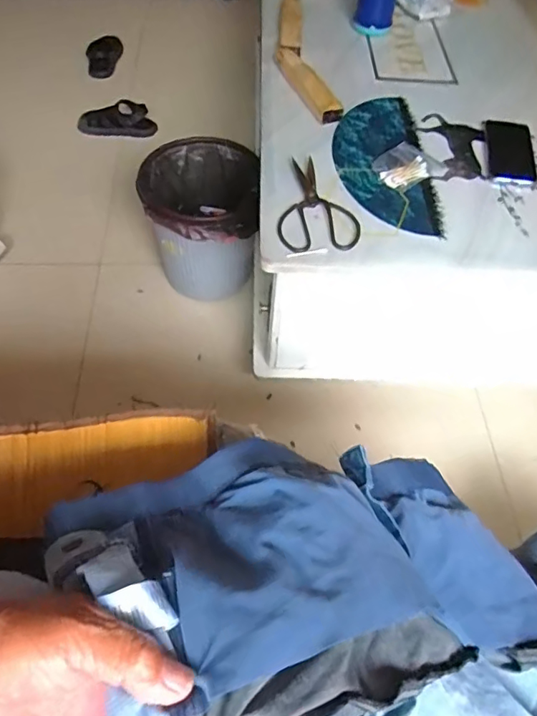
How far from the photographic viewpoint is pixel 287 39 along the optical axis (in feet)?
3.269

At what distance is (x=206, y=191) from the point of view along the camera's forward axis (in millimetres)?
1145

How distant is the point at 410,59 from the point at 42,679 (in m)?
1.197

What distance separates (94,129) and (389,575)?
1542 millimetres

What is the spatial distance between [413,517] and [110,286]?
0.878 meters

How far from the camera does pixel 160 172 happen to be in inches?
42.34

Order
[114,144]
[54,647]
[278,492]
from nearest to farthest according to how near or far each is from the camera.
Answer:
[54,647] → [278,492] → [114,144]

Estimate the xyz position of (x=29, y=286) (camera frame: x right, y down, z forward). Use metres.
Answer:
(-0.530, -0.159, 1.157)

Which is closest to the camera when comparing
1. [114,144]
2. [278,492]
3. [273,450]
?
[278,492]

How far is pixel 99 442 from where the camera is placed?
21.61 inches

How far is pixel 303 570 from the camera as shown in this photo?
0.340 metres

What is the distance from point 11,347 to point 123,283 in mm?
268

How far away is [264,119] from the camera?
0.891 m

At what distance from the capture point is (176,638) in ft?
0.997

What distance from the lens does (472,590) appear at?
0.489 metres

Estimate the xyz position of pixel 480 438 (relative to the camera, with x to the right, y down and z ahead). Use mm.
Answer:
(405, 153, 998)

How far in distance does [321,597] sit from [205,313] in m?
0.859

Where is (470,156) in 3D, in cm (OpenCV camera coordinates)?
(34.3, -34.2, 87.3)

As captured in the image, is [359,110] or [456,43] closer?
[359,110]

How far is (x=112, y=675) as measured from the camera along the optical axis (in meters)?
0.269

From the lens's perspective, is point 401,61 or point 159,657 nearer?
point 159,657

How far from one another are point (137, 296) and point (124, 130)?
65.0 centimetres

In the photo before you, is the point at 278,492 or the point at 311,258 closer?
the point at 278,492
